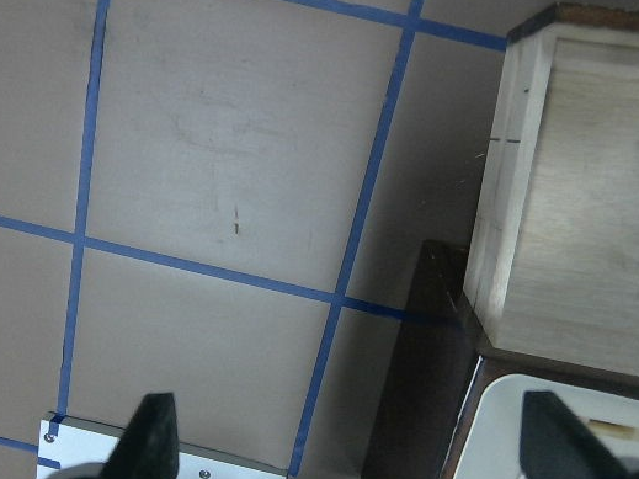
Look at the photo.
Of the surface at (585, 74) and the surface at (161, 233), the one farther from the camera is the surface at (161, 233).
The estimated depth of the surface at (637, 399) from the camera is 28.3 centimetres.
The surface at (140, 411) appears at a camera distance of 12.9 centimetres.
The depth at the surface at (124, 36) is 45.8 centimetres.
Comparing how far the surface at (282, 452) and the surface at (502, 184) are from the camera, the nearer is the surface at (502, 184).
distance from the surface at (585, 74) to the surface at (140, 411) is roughly 32.0 centimetres
